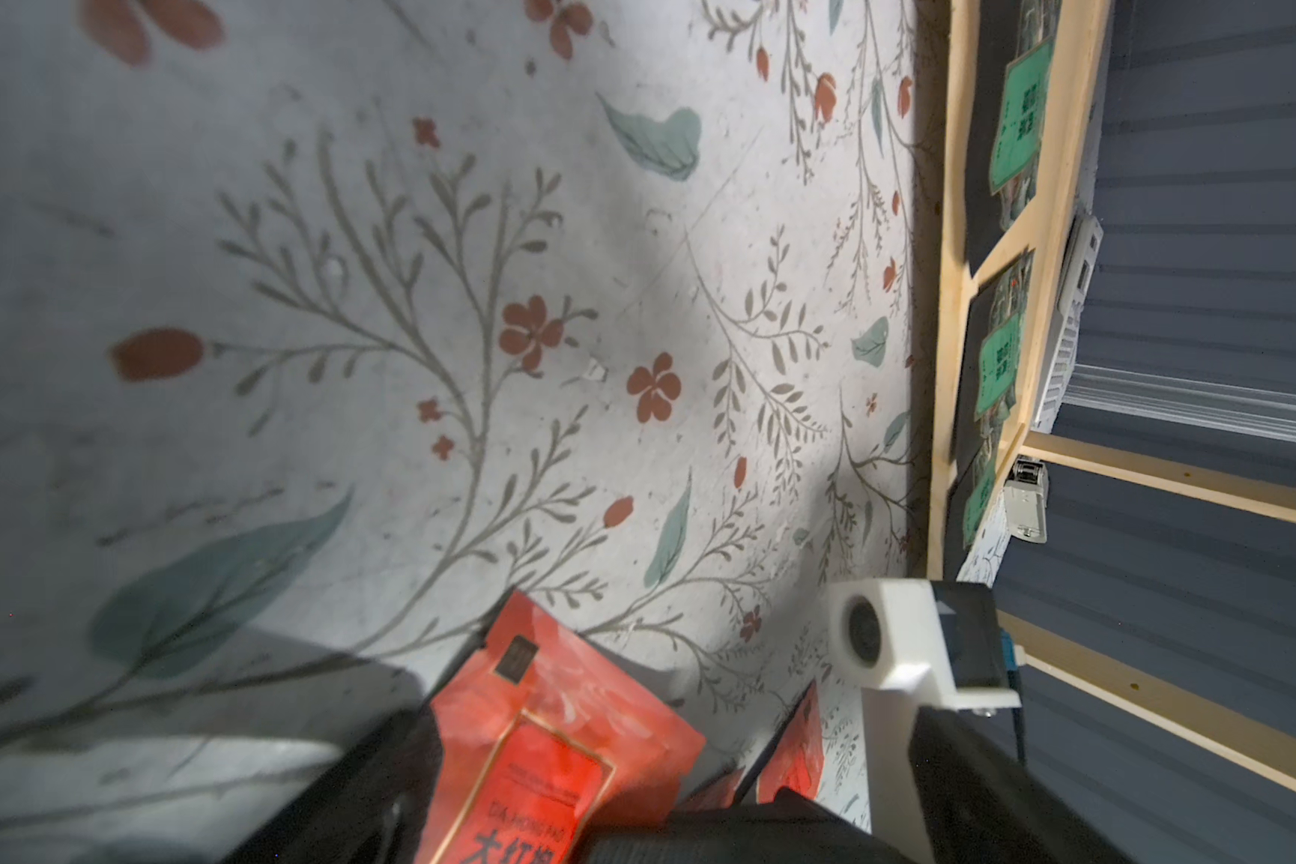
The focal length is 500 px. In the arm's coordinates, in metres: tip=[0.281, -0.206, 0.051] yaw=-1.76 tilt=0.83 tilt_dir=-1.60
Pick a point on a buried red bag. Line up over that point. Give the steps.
Buried red bag: pixel (566, 747)
Spot straight below the gripper: (557, 642)
Error right in the image ~ -0.002 m
Error up in the image ~ -0.028 m
Image right, in the arm's axes = (cos(yaw), sin(yaw)) = (cos(-1.76), sin(-1.76)) = (-0.188, -0.982)
Image up, in the arm's axes = (-sin(yaw), cos(yaw)) = (0.982, -0.188)
Move = error right * image right + error up * image up = -0.002 * (-0.188, -0.982) + (-0.028) * (0.982, -0.188) = (-0.027, 0.007) m
Target = tip + move = (0.281, -0.206) + (-0.027, 0.007) = (0.254, -0.199) m
Length of the move = sqrt((-0.027)**2 + 0.007**2) = 0.028 m
Already lined up (within 0.02 m)? 0.028 >= 0.02, so no
